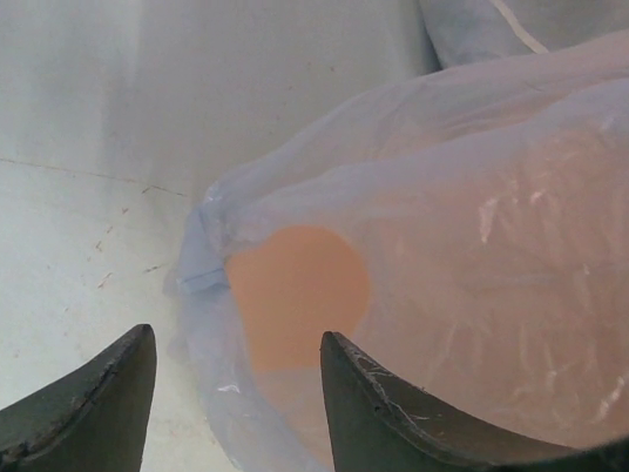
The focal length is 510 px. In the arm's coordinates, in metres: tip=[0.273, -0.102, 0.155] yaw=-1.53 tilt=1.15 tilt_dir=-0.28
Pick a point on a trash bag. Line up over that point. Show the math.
Trash bag: pixel (481, 28)
Going straight down, the gripper lands at: (74, 354)
Offset right in the picture ≈ 0.318 m
Offset up in the picture ≈ 0.285 m
Picture right, in the arm's axes = (cos(yaw), sin(yaw)) = (cos(-1.53), sin(-1.53)) = (0.041, -0.999)
Picture up, in the arm's axes = (-sin(yaw), cos(yaw)) = (0.999, 0.041)
Move = offset right · picture right + offset up · picture up = 0.318 · (0.041, -0.999) + 0.285 · (0.999, 0.041) = (0.298, -0.306) m
Goal = tip + move = (0.273, -0.102) + (0.298, -0.306) = (0.571, -0.408) m
Length of the move = √(0.298² + (-0.306)²) = 0.427 m
Already lined up (within 0.02 m)? 0.427 ≥ 0.02, so no
